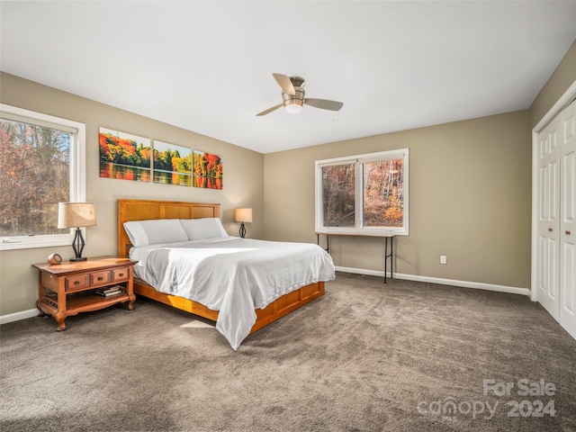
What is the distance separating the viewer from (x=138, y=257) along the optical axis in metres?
3.38

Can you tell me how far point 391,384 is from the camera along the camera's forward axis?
179 cm

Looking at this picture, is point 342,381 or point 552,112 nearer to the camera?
point 342,381

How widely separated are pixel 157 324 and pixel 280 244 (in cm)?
169

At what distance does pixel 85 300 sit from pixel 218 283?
65.8 inches

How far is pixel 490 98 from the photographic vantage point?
3.41 metres

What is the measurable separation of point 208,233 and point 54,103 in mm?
2445

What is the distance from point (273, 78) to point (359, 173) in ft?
9.01

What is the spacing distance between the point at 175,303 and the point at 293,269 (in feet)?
4.33

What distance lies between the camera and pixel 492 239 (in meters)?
3.98

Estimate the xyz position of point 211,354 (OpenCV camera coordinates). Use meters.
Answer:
(-0.61, 1.10, 2.19)

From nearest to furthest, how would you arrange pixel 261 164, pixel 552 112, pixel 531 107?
1. pixel 552 112
2. pixel 531 107
3. pixel 261 164

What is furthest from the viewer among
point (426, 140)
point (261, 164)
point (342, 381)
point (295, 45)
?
point (261, 164)

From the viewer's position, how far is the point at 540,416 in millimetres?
1523

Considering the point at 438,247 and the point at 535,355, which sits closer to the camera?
the point at 535,355

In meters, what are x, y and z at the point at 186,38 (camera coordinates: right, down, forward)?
(-0.83, -1.46, 2.27)

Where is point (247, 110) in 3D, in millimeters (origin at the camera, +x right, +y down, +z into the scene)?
(-565, -1458, 3791)

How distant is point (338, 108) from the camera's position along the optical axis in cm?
300

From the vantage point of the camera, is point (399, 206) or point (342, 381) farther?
point (399, 206)

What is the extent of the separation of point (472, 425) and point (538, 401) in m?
0.54

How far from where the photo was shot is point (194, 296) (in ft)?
8.77

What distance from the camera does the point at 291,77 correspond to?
282 centimetres

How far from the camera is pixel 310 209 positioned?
5.70 metres
